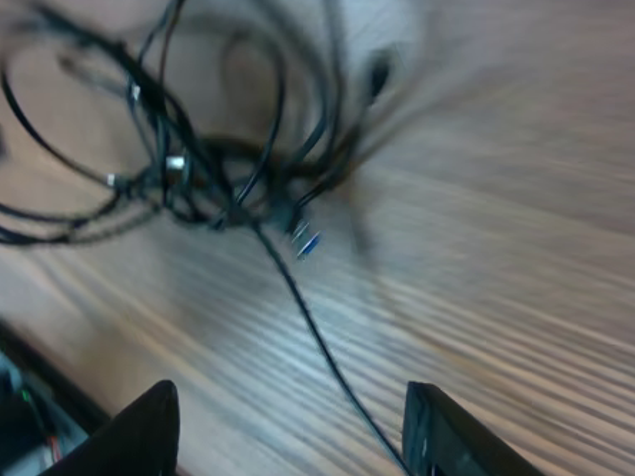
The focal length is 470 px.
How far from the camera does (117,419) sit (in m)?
0.073

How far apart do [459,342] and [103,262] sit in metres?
0.268

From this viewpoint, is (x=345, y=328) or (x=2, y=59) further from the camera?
(x=2, y=59)

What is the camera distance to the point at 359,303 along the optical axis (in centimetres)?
21.9

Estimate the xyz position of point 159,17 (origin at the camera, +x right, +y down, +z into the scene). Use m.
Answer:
(-0.088, -0.122, 0.251)

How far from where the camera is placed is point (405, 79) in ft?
0.597

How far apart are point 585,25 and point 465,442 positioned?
138mm

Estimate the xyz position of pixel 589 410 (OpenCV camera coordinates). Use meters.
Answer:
(0.099, 0.063, 0.172)

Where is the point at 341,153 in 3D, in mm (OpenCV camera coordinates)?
(10, -37, 206)

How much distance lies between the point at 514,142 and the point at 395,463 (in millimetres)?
161

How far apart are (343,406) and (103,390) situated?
0.845ft

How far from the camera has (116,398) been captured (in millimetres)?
385

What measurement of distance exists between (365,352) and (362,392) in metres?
0.023

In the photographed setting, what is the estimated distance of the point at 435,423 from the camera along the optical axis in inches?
3.22

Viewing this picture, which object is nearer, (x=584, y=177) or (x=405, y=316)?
(x=584, y=177)

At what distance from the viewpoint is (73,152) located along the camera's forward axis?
335 millimetres

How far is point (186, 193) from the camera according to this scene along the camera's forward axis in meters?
0.270

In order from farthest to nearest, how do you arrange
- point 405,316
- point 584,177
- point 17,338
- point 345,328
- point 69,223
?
1. point 17,338
2. point 69,223
3. point 345,328
4. point 405,316
5. point 584,177

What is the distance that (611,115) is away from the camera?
148mm

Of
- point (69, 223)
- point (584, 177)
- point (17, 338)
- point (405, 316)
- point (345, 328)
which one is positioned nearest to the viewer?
point (584, 177)

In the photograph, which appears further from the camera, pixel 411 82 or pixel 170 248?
pixel 170 248

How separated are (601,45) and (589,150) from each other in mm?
32

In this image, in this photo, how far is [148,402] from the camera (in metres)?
0.079
